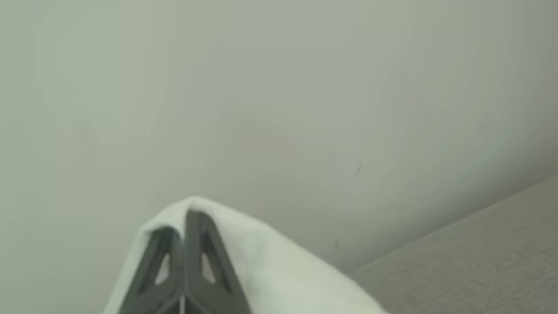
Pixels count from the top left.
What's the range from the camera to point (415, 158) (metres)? 0.530 metres
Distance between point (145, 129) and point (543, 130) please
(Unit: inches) 19.5 inches
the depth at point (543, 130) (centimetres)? 62.6 centimetres
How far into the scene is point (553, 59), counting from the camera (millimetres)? 586 millimetres
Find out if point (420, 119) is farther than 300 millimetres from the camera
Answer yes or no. Yes
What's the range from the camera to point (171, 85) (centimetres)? 35.9 centimetres
